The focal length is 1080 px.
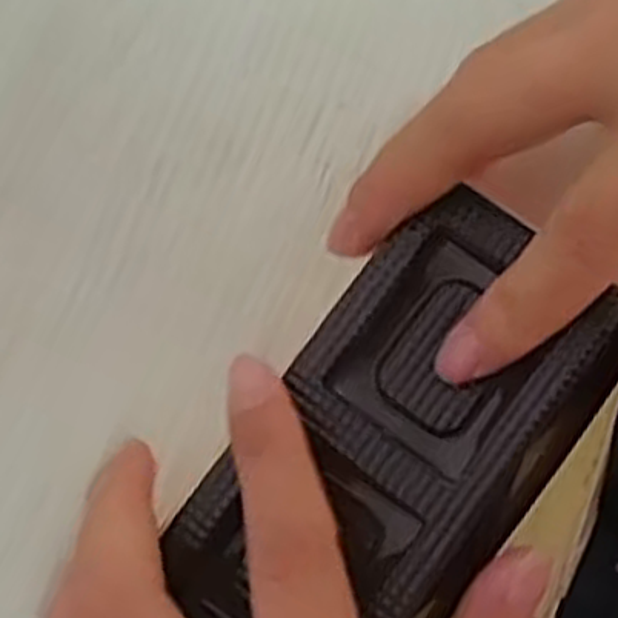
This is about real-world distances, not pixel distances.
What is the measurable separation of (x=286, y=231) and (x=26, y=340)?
0.224 feet

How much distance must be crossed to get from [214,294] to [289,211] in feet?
0.090

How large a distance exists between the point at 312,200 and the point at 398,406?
6.6cm

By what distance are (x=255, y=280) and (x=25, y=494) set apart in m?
0.072

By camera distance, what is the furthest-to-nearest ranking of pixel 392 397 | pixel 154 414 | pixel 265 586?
pixel 154 414
pixel 392 397
pixel 265 586

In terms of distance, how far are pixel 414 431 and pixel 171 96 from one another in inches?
4.42

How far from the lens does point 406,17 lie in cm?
27.8

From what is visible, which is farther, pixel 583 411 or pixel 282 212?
pixel 282 212

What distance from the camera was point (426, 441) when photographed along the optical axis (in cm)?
22.0

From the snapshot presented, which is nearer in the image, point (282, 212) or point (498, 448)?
point (498, 448)

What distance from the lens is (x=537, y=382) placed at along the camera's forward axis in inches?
8.43

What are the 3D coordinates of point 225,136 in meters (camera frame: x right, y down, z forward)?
(-0.021, -0.044, 0.273)

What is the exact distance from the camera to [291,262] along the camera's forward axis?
26.1 centimetres

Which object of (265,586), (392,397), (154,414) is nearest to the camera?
(265,586)

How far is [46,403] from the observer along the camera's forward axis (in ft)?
0.865

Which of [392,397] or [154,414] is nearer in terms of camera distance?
[392,397]

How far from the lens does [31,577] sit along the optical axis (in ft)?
0.831

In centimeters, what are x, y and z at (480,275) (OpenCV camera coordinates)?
(3.6, -0.7, 22.5)

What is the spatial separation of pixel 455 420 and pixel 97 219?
109mm

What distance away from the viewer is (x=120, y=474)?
0.225 meters

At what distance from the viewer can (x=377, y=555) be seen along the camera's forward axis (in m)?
0.216

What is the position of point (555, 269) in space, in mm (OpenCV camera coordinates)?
(46, -7, 199)

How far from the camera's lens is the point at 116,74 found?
27.8 centimetres
